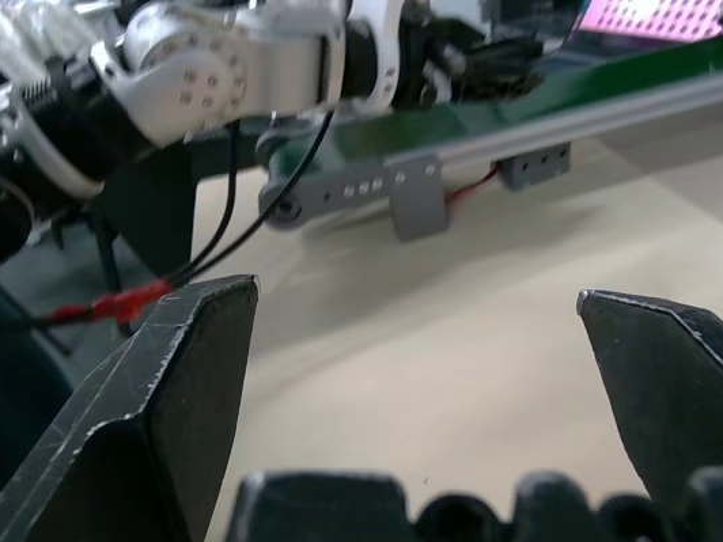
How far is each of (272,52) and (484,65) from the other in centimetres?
13.6

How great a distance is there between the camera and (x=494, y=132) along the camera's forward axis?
0.404 meters

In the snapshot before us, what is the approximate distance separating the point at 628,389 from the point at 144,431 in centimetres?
7.3

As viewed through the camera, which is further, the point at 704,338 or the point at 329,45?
the point at 329,45

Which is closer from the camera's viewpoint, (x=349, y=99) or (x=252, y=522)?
(x=252, y=522)

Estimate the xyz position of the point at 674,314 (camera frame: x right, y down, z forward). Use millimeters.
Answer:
(45, 6, 75)

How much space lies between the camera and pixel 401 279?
0.388m

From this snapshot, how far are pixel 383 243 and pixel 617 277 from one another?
174mm

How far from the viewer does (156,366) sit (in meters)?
0.064

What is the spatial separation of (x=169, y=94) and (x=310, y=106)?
87mm

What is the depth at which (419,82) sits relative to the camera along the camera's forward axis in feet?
1.142

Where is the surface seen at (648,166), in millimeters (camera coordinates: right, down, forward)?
(248, -90, 450)

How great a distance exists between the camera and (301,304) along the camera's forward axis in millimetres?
386

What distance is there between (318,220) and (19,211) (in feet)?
0.815

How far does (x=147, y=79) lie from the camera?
0.879 ft

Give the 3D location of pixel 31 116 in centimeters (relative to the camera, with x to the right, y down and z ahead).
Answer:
(-16.0, -7.5, 26.4)

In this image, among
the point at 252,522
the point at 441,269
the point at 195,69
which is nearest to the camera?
the point at 252,522

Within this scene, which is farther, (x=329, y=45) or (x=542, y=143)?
(x=542, y=143)

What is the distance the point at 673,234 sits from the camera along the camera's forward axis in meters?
0.369

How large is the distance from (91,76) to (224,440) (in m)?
0.249

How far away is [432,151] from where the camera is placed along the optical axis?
15.63 inches

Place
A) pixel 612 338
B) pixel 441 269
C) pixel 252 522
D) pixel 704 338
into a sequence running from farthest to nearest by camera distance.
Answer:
pixel 441 269 > pixel 612 338 > pixel 704 338 > pixel 252 522

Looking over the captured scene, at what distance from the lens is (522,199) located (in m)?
0.448
